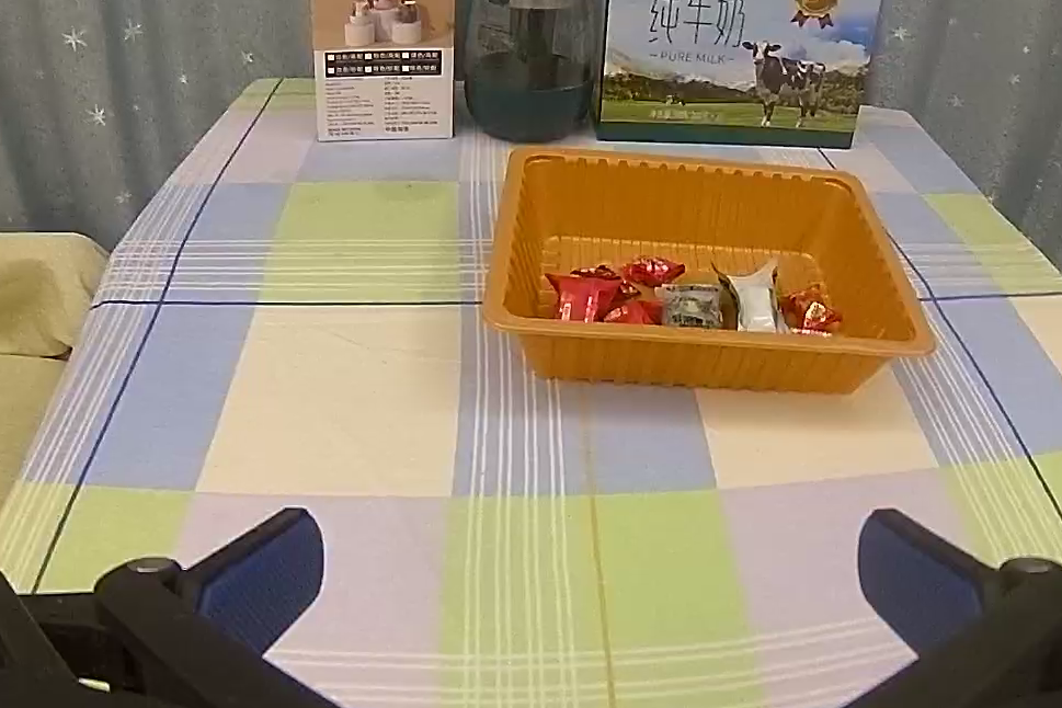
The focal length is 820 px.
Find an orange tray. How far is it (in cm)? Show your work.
Position in the image: (878, 239)
Edge pixels: (489, 259), (909, 284)
Apparent span = sqrt((909 - 489)^2 + (284 - 259)^2) = 421 px
Actual span: about 27.5 cm
Distance from the camera = focal length * actual span / apparent span = 820 * 27.5 / 421 = 53.6 cm
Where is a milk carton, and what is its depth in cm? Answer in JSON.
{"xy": [738, 47], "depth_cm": 75.6}
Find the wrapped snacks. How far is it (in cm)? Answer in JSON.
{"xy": [694, 301], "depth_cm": 55.3}
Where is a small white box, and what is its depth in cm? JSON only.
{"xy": [385, 38], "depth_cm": 70.8}
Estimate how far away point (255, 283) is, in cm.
56.8
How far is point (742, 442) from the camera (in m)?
0.48
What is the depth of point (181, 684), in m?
0.07
